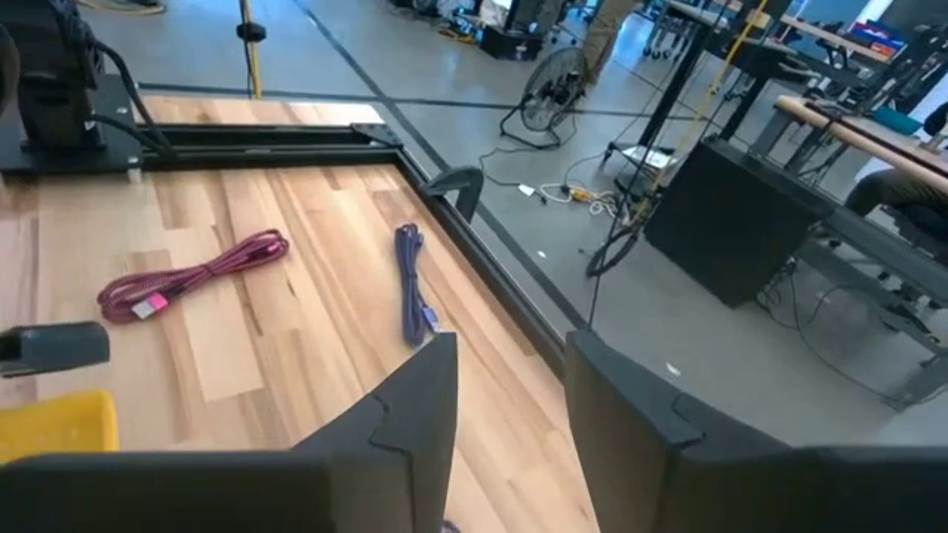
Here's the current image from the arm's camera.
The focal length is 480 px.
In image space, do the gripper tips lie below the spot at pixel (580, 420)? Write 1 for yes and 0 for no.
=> 0
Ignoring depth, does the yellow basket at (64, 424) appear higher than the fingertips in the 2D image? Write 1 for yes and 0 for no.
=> 0
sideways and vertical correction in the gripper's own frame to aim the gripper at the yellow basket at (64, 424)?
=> left by 9.1 inches / down by 4.5 inches
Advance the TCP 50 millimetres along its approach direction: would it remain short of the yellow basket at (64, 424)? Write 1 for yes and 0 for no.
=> 1
